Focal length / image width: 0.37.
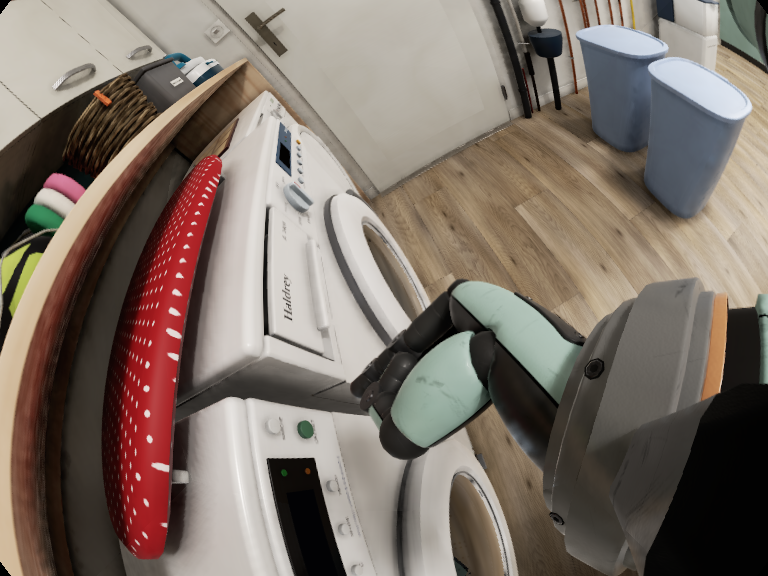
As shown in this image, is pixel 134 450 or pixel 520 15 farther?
pixel 520 15

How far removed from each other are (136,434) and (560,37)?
1.799 meters

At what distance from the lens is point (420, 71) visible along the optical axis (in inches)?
40.67

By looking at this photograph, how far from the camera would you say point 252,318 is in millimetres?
223

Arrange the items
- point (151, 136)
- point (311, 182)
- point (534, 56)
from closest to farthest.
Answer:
point (151, 136) < point (311, 182) < point (534, 56)

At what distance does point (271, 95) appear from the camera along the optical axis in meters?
0.927

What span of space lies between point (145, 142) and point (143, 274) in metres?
0.194

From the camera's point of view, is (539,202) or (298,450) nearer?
(298,450)

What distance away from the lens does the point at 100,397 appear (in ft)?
1.249

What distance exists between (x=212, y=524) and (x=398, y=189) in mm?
1568

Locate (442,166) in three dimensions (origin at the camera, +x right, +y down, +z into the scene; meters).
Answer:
(0.318, -0.660, 1.426)

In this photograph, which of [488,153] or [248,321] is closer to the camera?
[248,321]

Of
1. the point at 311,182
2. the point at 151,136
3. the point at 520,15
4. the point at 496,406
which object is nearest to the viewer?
the point at 496,406

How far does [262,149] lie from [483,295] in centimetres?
47.5

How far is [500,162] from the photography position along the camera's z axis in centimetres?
124.7

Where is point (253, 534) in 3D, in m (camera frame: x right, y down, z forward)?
(-0.091, 0.171, 0.129)

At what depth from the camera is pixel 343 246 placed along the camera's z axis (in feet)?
1.529

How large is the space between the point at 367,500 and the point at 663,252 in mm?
1211

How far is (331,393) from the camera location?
0.323 meters

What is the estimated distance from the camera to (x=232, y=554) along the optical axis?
12.1cm

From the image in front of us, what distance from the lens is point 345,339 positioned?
1.164 ft

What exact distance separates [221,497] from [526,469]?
34.49 inches

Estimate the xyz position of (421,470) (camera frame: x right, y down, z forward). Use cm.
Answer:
(5.2, 25.4, 33.7)
